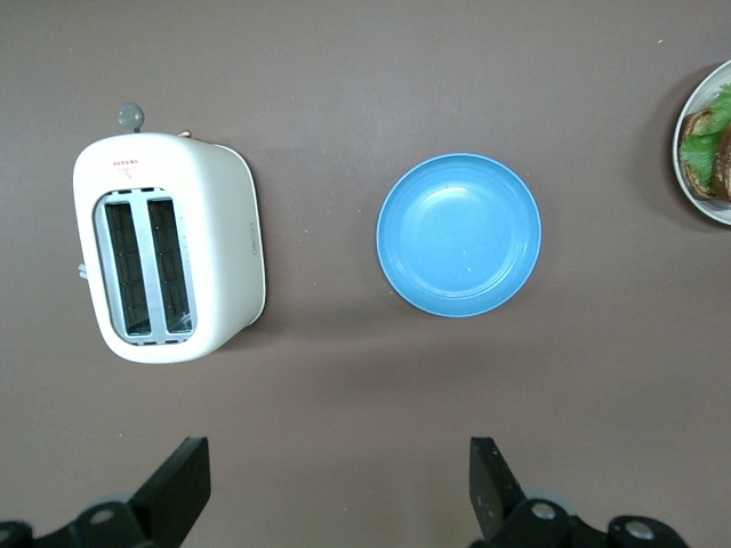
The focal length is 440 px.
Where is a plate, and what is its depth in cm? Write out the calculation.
Location: (458, 234)
Endpoints: (377, 235), (540, 235)
Apparent size = 540 - 377 = 163 px
Physical size ≈ 19.7 cm
Distance from the camera = focal length × physical size / apparent size = 440 × 19.7 / 163 = 53.2 cm
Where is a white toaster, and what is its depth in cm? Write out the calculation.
Location: (166, 202)
Endpoints: (155, 134), (189, 358)
Apparent size = √((189 - 155)² + (358 - 134)²) = 227 px
Physical size ≈ 21.3 cm
Distance from the camera = focal length × physical size / apparent size = 440 × 21.3 / 227 = 41.3 cm
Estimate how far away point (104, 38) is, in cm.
53.5
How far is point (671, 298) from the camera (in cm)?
55.8
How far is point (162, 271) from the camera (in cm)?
42.5
